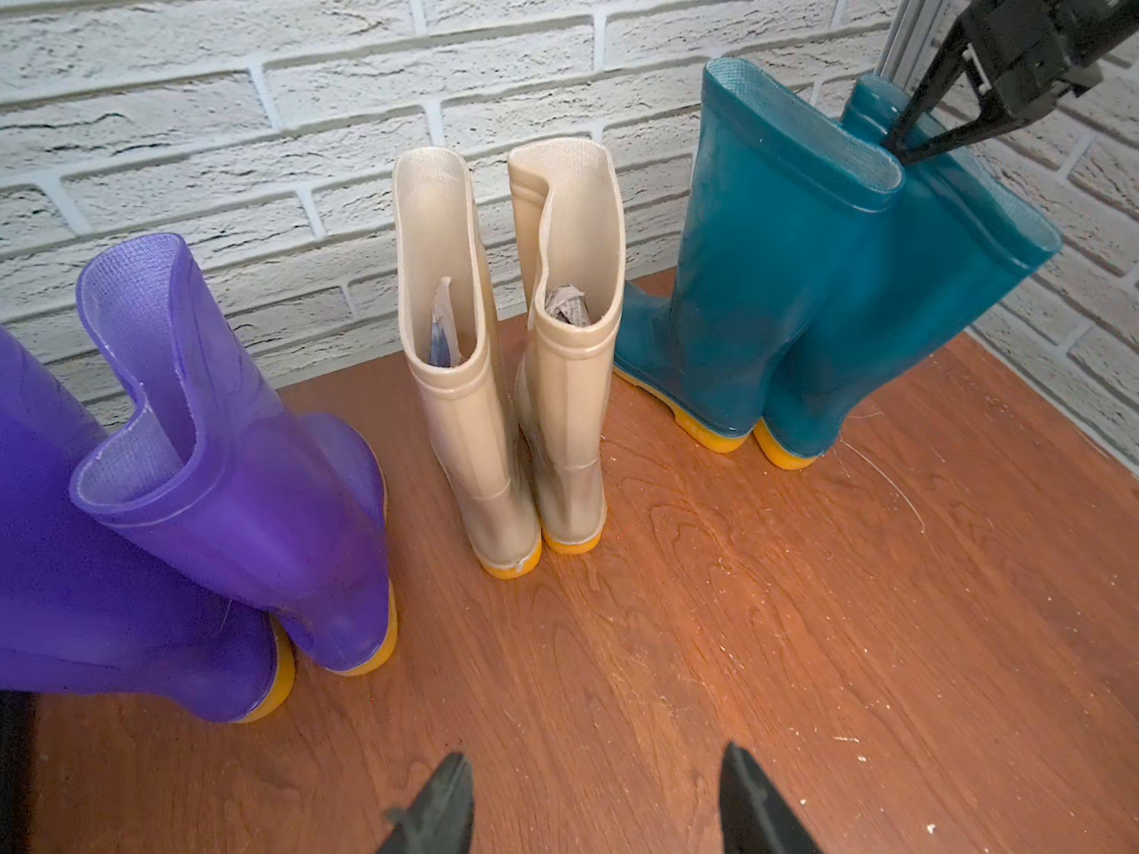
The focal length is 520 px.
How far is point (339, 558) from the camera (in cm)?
29.9
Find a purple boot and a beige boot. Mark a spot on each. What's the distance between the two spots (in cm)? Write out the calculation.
Purple boot: pixel (241, 489), depth: about 20.7 cm
Beige boot: pixel (440, 250), depth: about 31.3 cm
Offset in the image plane: about 14.0 cm
Depth offset = 31.3 - 20.7 = 10.6 cm
Straight-line distance = sqrt(offset in the image plane^2 + depth offset^2) = sqrt(14.0^2 + 10.6^2) = 17.6 cm
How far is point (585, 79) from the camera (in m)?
0.519
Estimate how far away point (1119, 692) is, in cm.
41.6
